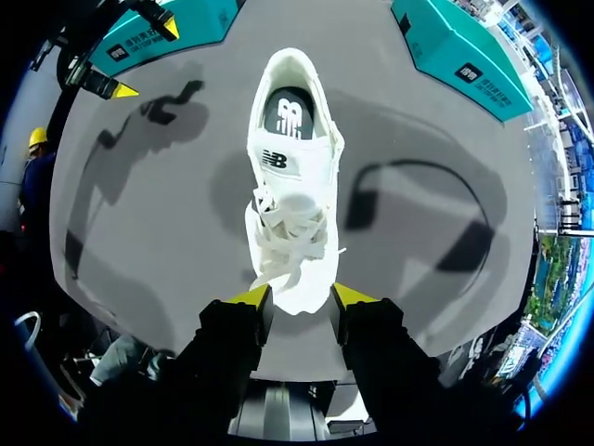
camera range to the point at [398, 127]	27 cm.
the dark insole seen at [289, 116] z-depth	22 cm.
the tongue seen at [281, 160] depth from viewpoint	17 cm.
estimated depth of the point at [254, 143]	17 cm.
Distance (the tongue seen at [281, 160], the point at [270, 52])	26 cm.
the point at [348, 187] depth value	27 cm.
